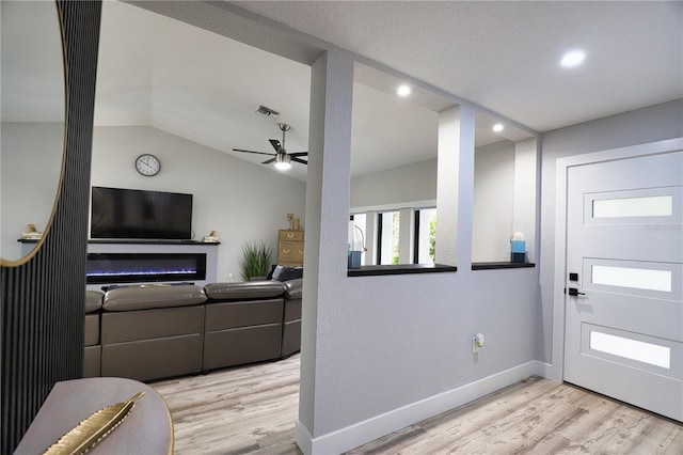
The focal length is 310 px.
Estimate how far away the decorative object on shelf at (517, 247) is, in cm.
307.2
